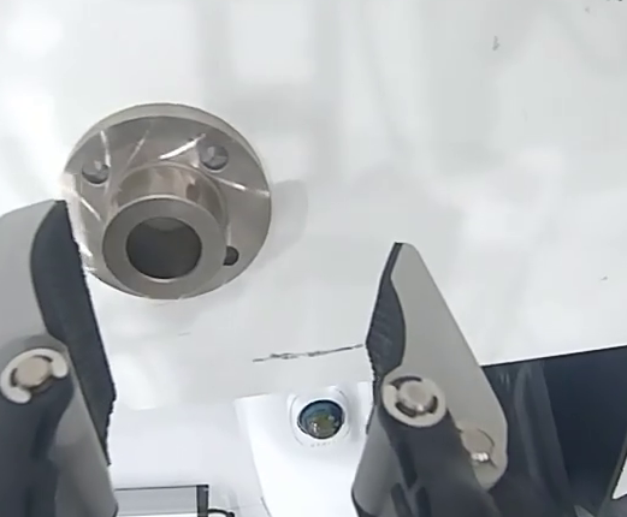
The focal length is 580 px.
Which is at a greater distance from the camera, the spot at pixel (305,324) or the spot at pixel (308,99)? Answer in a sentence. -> From the camera's viewpoint, the farther of the spot at pixel (305,324) and the spot at pixel (308,99) is the spot at pixel (305,324).
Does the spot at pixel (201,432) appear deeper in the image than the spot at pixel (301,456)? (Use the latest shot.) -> Yes.
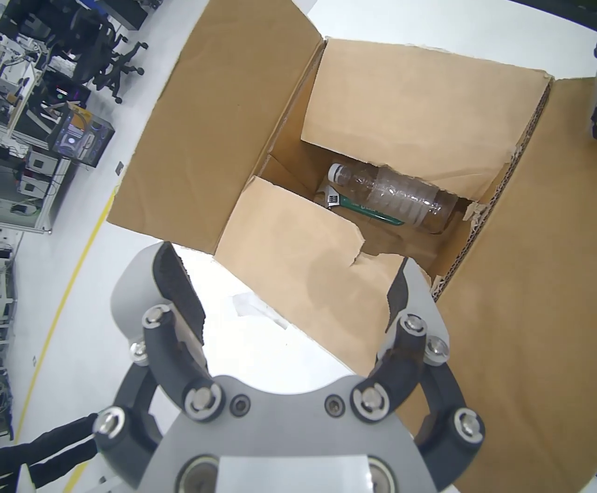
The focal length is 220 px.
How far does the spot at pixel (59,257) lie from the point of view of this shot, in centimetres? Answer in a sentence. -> The spot at pixel (59,257) sits 243.2cm from the camera.
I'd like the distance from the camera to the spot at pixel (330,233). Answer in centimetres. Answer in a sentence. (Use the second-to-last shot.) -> From where the picture was taken, the spot at pixel (330,233) is about 17.1cm away.
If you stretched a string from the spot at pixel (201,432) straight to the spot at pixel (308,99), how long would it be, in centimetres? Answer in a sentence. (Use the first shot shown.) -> The spot at pixel (201,432) and the spot at pixel (308,99) are 106.2cm apart.
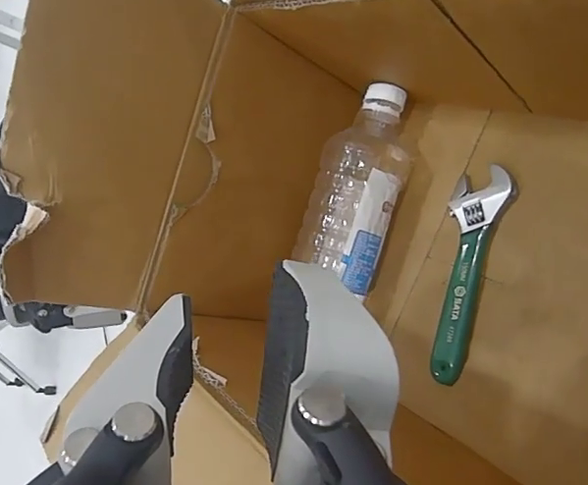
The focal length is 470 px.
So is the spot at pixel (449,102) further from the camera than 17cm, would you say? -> Yes.
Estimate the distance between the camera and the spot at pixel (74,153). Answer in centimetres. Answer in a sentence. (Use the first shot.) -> The photo places the spot at pixel (74,153) at a depth of 13.5cm.
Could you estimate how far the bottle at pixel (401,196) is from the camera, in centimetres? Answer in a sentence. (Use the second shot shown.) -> The camera sees the bottle at pixel (401,196) at a depth of 27.9cm.
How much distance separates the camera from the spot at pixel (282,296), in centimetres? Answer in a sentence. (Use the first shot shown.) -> Measured from the camera, the spot at pixel (282,296) is 18.1cm away.
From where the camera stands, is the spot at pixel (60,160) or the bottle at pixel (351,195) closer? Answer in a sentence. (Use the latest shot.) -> Measured from the camera, the closer of the spot at pixel (60,160) and the bottle at pixel (351,195) is the spot at pixel (60,160).
